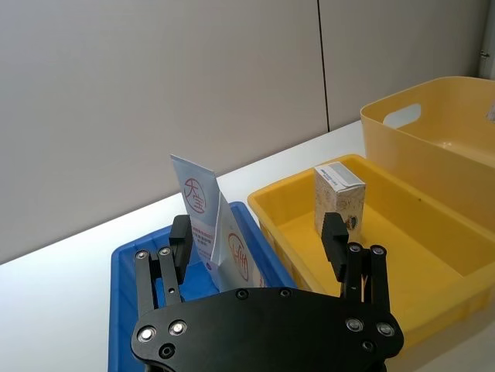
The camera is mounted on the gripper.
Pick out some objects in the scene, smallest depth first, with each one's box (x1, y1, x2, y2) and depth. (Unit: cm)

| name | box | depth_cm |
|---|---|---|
| yellow plastic tray | [248, 155, 495, 346] | 33.1 |
| blue plastic tray | [108, 202, 296, 372] | 39.0 |
| yellow plastic tray | [361, 77, 495, 232] | 52.7 |

